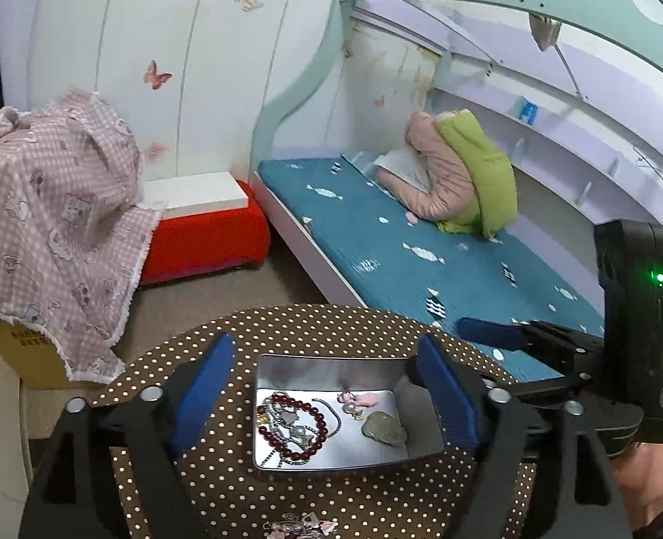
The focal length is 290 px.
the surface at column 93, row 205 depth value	60.4 centimetres
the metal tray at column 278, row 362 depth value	22.2 centimetres
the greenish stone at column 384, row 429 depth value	24.6 centimetres
